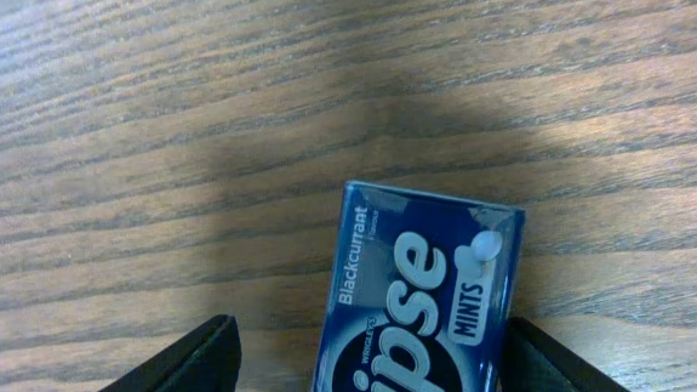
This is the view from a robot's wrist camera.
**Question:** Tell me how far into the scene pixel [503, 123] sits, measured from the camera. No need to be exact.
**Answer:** 4 in

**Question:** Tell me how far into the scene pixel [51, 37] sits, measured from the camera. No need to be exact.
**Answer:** 5 in

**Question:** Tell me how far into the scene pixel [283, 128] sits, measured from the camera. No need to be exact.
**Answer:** 4 in

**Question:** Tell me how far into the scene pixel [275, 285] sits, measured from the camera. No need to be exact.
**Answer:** 4 in

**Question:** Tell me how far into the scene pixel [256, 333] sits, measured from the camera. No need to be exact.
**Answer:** 4 in

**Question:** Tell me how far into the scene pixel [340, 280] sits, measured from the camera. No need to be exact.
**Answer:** 3 in

